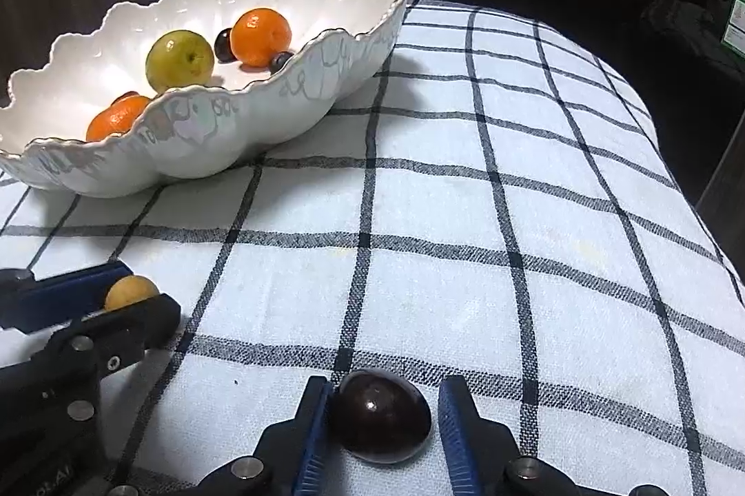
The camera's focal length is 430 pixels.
Sliding the dark fruit near (380, 419) straight sideways in the image until it meets the green round fruit near (181, 58), which direction would it travel: left or right?
Answer:
left
Trimming the image from the bottom edge upward, which of the dark fruit near (380, 419) or the green round fruit near (181, 58) stays visible longer?
Answer:
the green round fruit
To crop this photo so the dark fruit near (380, 419) is cut out but the green round fruit near (181, 58) stays in, which side should be trimmed: left or right?
Answer:
right
Subtracting the camera distance of the green round fruit near (181, 58) from that of the dark fruit near (380, 419), is the result negative or positive?
Answer:
negative
